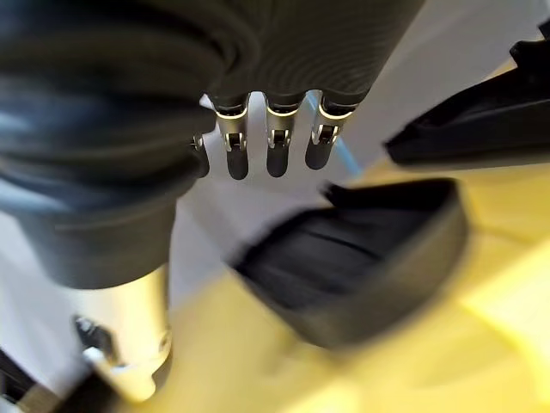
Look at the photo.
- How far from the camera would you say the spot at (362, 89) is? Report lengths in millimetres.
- Estimated at 96 millimetres.
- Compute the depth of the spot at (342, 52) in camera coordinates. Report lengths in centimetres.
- About 7.3 centimetres from the camera.
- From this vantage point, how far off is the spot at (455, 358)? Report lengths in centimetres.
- Somewhere near 11.9 centimetres.
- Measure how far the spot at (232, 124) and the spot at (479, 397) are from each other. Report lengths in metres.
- I'd say 0.167 metres.
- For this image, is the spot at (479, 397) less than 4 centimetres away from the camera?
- Nope.
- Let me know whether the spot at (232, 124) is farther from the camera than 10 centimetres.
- Yep.
